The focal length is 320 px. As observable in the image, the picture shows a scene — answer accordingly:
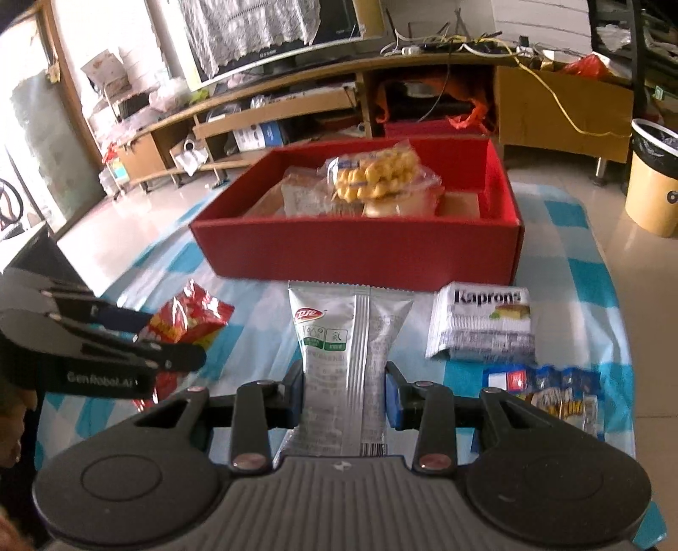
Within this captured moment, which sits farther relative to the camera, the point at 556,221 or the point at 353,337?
the point at 556,221

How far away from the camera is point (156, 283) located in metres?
0.334

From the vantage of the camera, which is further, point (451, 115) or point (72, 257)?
point (72, 257)

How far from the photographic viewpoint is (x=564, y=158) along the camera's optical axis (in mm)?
873

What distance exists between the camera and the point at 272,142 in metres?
1.075

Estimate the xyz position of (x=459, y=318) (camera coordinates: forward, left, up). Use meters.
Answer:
(0.205, -0.080, -0.016)

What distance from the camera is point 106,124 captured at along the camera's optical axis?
1461 mm

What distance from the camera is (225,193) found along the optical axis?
31.0 centimetres

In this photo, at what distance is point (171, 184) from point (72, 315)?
176.3 centimetres

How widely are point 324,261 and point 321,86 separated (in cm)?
86.3

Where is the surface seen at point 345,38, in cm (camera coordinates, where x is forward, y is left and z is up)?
(82.4, -0.9, 87.9)

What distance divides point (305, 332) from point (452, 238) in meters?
0.122

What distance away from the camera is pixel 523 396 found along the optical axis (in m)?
0.160

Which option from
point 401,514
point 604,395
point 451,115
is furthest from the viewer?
point 451,115

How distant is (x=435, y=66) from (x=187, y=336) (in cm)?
98.2

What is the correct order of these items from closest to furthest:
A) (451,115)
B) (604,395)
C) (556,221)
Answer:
(604,395), (556,221), (451,115)

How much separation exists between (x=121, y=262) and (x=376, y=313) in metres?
1.353

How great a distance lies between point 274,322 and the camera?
25.7 cm

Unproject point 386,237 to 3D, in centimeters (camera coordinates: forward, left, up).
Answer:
(21.8, -3.1, 4.0)

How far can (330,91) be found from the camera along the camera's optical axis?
2.580ft

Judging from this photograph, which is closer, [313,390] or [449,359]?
[313,390]

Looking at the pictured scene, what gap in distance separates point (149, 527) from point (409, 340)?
0.204 m

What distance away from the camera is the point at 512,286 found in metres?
0.233
